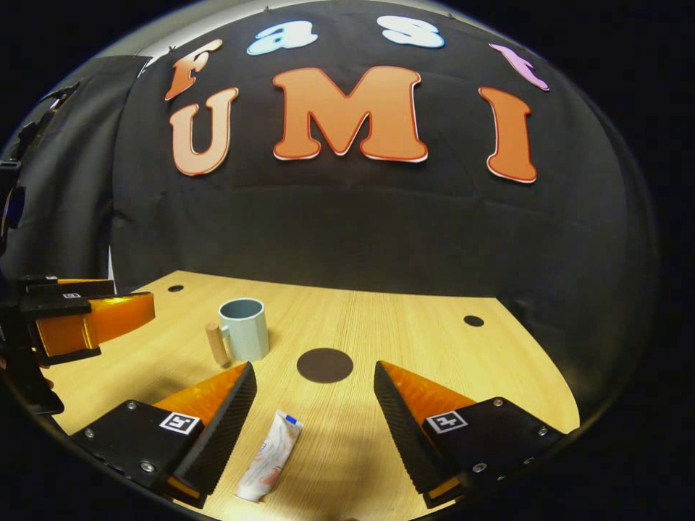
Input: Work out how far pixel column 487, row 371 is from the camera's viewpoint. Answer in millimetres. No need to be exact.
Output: 308
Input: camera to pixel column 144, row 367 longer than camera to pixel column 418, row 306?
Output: No
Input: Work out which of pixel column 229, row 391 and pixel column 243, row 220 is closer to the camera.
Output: pixel column 229, row 391
